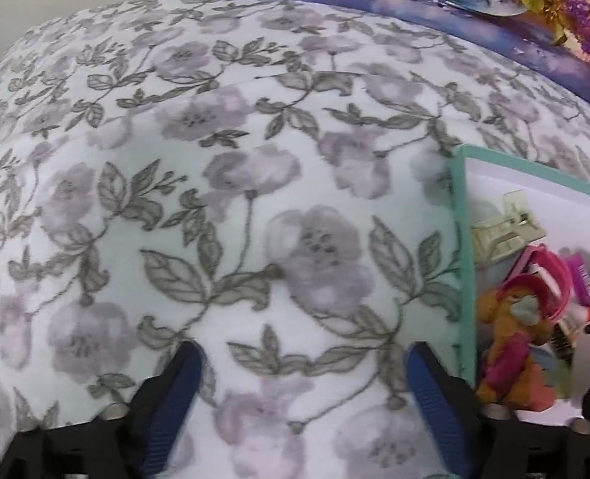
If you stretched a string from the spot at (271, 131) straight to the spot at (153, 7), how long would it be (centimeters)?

About 34.7 centimeters.

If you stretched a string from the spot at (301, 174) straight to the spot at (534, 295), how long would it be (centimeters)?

About 17.3 centimeters.

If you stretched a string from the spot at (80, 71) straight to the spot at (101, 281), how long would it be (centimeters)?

About 29.8 centimeters.

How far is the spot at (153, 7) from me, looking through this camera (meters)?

About 0.366 meters.

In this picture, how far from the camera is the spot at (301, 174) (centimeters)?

About 23.3 centimeters.

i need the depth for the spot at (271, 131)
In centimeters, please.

About 25.0 centimeters.

